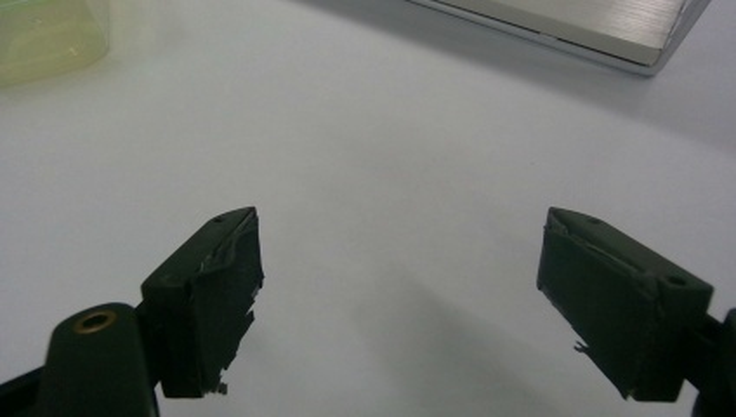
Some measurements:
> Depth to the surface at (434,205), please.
0.162 metres
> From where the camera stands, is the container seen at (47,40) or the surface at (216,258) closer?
The surface at (216,258)
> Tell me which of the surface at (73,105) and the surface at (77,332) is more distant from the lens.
The surface at (73,105)
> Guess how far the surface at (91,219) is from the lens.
0.163 metres
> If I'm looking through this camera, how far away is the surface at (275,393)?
0.123 metres
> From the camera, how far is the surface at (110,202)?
0.168 metres
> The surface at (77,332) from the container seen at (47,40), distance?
0.232 metres
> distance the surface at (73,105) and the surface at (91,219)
0.085 metres
